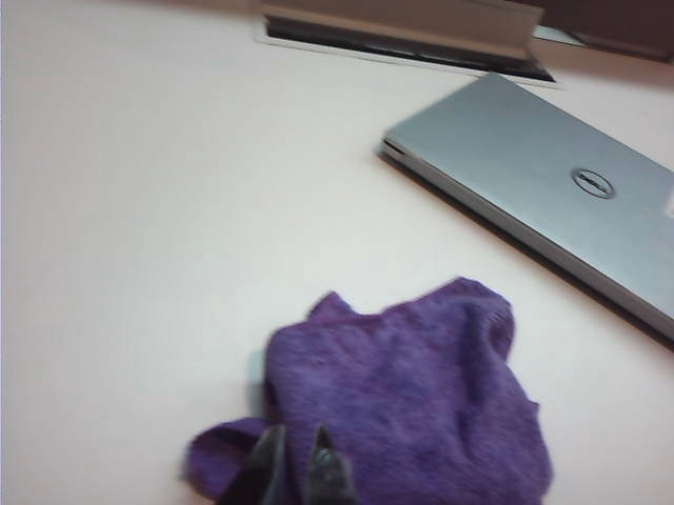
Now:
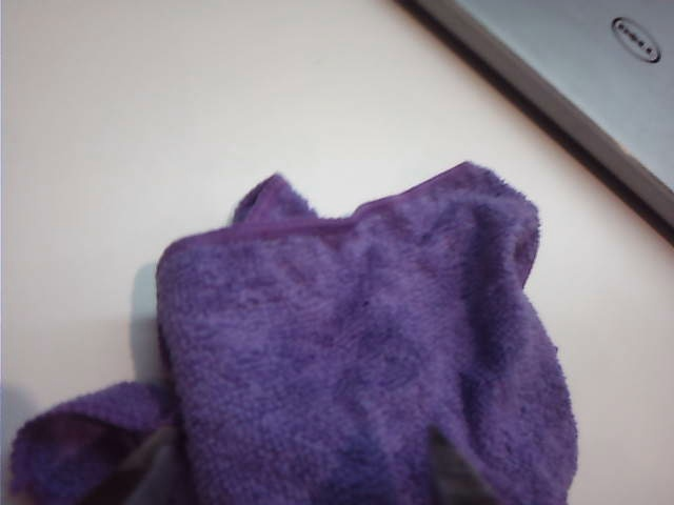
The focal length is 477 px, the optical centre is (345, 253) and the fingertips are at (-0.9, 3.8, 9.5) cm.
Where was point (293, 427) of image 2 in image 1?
[346, 425]
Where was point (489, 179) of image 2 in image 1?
[477, 287]
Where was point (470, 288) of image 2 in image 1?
[462, 357]
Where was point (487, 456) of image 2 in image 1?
[473, 458]
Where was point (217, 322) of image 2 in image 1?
[301, 371]
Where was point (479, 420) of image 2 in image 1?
[469, 437]
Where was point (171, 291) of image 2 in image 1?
[274, 355]
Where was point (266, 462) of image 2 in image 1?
[331, 440]
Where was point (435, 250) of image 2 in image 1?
[438, 334]
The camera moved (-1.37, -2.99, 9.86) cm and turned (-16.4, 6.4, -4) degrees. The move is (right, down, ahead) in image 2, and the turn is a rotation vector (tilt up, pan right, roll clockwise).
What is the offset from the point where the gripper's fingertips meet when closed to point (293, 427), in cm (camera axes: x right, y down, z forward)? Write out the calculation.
Same point in image 1: (346, 425)
Lens distortion: small
With the camera's turn undone = (346, 425) rotated by (16.4, -6.4, 4) degrees = (287, 280)
Shift in y = 280 - 427 = -147 px
Pixels from centre = 280 - 253 = 27 px
Depth = (focal length × move down - pixels from centre × move ahead) / shift = (477 × (-2.99) - 27 × 9.86) / (-147) = (-1426.23 - 266.22) / (-147) = -1692.45 / (-147) = 11.5 cm
Right of the camera = (x - centre x) × depth / focal length = (293 - 345) × 11.5 / 477 = -1.3 cm
Down from the camera = (y - centre y) × depth / focal length = (427 - 253) × 11.5 / 477 = 4.2 cm
From the fingertips = (right, down, depth) - fingertips = (-1.3, 4.2, 11.5) - (-0.9, 3.8, 9.5) = (-0.4, 0.4, 2.0) cm
Would closing now pinch that exact spot? no
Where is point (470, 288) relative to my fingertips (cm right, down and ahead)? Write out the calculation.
Same point in image 1: (462, 357)
Lens distortion: small
With the camera's turn undone = (462, 357) rotated by (16.4, -6.4, 4) degrees = (402, 224)
Shift in x = 402 - 470 = -68 px
Pixels from centre = 402 - 345 = 57 px
Depth = (focal length × move right - pixels from centre × move ahead) / shift = (477 × (-1.37) - 57 × 9.86) / (-68) = (-653.49 - 562.02) / (-68) = -1215.51 / (-68) = 17.9 cm
Right of the camera = (x - centre x) × depth / focal length = (470 - 345) × 17.9 / 477 = 4.7 cm
Down from the camera = (y - centre y) × depth / focal length = (288 - 253) × 17.9 / 477 = 1.3 cm
From the fingertips = (right, down, depth) - fingertips = (4.7, 1.3, 17.9) - (-0.9, 3.8, 9.5) = (5.6, -2.5, 8.4) cm
Would closing now pinch that exact spot? no
